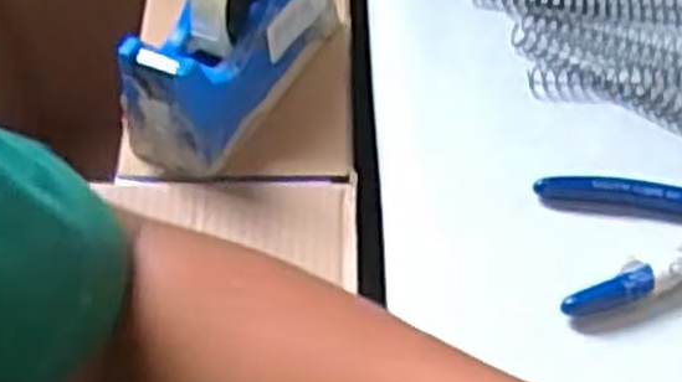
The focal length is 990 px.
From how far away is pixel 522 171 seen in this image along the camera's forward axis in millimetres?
460

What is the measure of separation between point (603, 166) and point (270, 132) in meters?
0.257

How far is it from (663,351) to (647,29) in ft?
0.622

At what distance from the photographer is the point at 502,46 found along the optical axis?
51.2cm

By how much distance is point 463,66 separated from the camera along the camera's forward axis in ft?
1.672

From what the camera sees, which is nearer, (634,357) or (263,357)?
(263,357)

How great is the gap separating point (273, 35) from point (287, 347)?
0.335 m

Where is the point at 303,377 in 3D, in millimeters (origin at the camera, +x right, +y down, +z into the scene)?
(-11, 58, 314)

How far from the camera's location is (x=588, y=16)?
0.526 meters

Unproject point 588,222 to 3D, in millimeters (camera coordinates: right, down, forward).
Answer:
(112, 15, 443)

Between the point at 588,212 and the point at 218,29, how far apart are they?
26.6 cm

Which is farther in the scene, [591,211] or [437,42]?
[437,42]

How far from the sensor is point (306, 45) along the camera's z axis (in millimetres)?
672

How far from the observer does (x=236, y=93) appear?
23.62 inches

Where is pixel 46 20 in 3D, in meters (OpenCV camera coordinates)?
(-0.228, -0.133, 0.793)

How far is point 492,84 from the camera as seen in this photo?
49.8 cm

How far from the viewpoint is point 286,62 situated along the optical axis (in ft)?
2.149

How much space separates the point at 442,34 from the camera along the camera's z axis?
52.9cm

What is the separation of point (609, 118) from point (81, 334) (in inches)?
11.17

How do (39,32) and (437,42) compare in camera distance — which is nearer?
(437,42)

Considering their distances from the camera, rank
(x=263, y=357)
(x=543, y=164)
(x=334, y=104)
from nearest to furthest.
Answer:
(x=263, y=357)
(x=543, y=164)
(x=334, y=104)

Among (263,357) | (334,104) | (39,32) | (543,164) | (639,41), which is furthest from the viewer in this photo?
(39,32)

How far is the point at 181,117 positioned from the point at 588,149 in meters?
0.243
